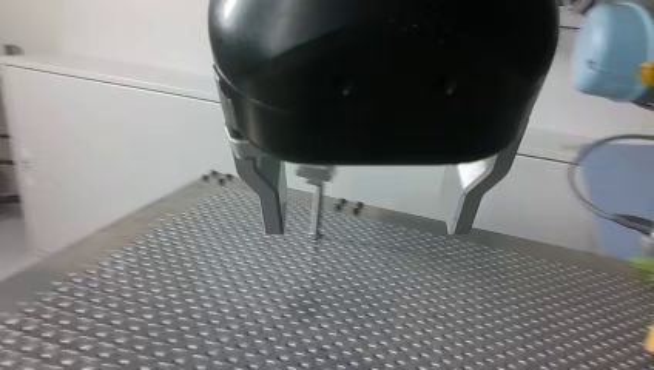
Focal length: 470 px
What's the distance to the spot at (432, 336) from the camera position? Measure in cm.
47.7 cm

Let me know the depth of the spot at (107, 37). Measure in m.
1.586 m

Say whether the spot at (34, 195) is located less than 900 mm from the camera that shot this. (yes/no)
No

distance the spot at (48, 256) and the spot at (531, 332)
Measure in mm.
540 mm

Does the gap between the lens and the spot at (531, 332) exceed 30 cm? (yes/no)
Yes

